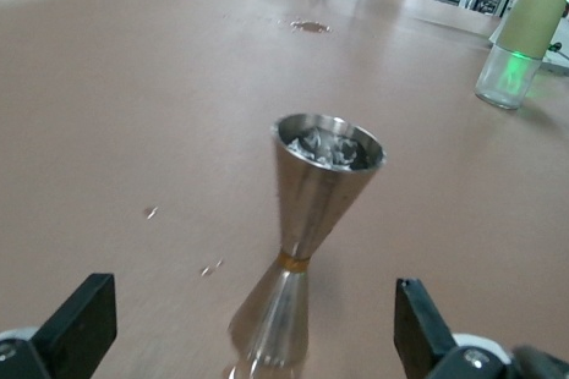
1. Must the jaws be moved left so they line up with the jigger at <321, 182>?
No
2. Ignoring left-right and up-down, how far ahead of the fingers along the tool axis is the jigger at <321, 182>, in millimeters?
15 mm
